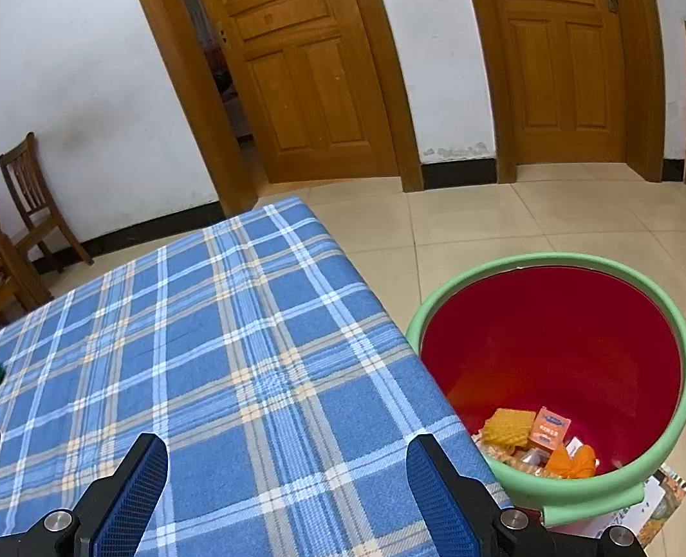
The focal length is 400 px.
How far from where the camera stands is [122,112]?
161.9 centimetres

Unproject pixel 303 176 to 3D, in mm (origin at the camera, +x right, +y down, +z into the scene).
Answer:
(-206, -564, 2139)

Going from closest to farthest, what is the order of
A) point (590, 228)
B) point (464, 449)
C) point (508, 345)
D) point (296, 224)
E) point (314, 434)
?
point (464, 449) → point (314, 434) → point (508, 345) → point (296, 224) → point (590, 228)

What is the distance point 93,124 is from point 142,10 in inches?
26.00

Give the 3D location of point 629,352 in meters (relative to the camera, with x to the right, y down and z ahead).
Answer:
(0.282, 0.058, 0.310)

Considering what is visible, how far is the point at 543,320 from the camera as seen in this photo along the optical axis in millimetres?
380

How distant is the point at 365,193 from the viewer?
186.7cm

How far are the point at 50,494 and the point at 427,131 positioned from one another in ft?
5.690

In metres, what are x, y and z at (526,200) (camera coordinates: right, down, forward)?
(0.775, -0.344, 1.539)

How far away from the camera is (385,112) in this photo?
1.768 metres

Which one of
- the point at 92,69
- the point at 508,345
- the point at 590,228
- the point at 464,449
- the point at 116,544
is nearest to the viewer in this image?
the point at 116,544

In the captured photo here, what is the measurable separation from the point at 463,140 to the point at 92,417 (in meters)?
1.717

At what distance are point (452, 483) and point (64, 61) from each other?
2271 millimetres

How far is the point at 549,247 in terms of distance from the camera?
125.2cm

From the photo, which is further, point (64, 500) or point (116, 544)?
point (64, 500)

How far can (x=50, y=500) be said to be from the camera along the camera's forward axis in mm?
194

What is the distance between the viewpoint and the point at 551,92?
5.318ft

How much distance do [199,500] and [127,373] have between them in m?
0.157

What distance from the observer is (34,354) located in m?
0.363

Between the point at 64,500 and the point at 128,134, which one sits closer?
the point at 64,500

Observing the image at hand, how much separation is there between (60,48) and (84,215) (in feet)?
3.336

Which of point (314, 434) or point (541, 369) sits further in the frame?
point (541, 369)

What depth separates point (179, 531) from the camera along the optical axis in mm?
173
